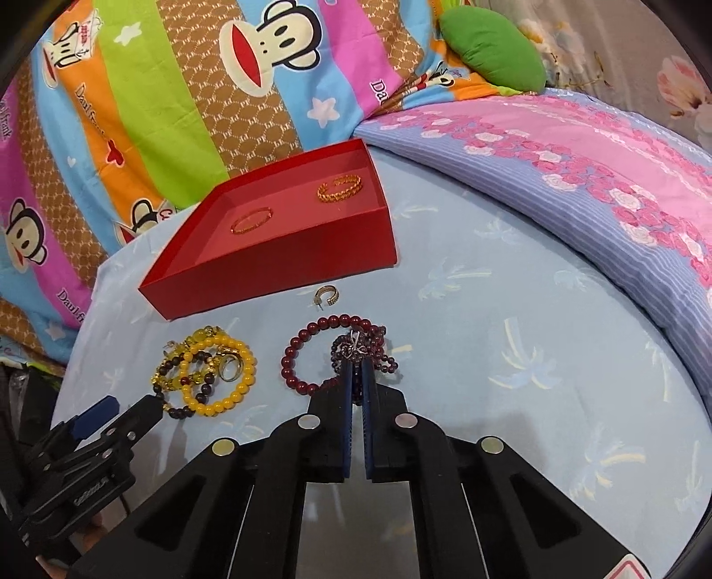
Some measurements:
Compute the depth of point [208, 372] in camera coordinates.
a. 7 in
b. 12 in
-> a
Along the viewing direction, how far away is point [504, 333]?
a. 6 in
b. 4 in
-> a
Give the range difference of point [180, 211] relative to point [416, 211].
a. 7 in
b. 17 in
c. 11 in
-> a
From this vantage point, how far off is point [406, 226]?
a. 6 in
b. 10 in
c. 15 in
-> b
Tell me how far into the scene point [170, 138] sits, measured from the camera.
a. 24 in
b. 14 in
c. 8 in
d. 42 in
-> b
